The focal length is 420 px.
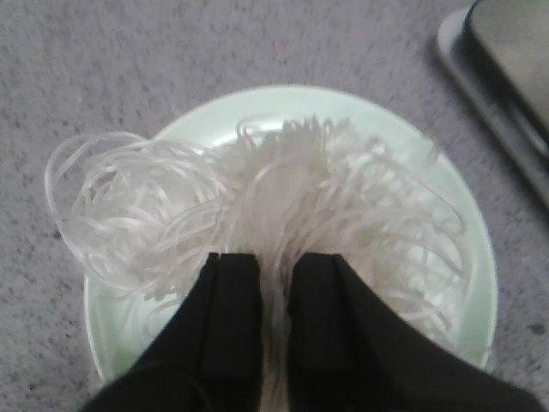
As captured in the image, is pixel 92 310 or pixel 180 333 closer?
pixel 180 333

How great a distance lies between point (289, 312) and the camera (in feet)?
0.328

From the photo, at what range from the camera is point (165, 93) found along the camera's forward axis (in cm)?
25.1

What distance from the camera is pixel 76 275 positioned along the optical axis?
0.685 feet

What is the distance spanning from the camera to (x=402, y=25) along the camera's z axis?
0.878 ft

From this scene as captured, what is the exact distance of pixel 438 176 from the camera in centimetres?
20.4

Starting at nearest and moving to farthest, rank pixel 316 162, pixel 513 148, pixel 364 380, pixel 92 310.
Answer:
pixel 364 380 < pixel 316 162 < pixel 92 310 < pixel 513 148

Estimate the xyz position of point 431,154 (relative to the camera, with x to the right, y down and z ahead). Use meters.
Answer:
(0.076, -0.016, 0.207)

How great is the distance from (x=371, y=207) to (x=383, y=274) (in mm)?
26

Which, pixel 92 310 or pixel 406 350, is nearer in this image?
pixel 406 350

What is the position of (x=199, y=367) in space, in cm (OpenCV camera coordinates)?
(-1.3, 3.1, 7.2)

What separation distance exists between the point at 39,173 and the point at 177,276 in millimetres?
119

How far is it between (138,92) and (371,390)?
0.226 m

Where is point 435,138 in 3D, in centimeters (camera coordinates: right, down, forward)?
(8.9, -2.7, 23.5)

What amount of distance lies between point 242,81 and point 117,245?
124 mm

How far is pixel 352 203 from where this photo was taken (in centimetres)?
15.3

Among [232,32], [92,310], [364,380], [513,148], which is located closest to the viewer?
[364,380]

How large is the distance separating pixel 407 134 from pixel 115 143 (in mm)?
158

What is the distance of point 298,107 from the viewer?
0.229 metres

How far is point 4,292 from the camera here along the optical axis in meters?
0.206

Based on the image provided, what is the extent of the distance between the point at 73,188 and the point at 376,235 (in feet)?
0.535

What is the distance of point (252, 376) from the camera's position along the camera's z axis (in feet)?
0.235

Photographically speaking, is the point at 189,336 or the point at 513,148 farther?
the point at 513,148
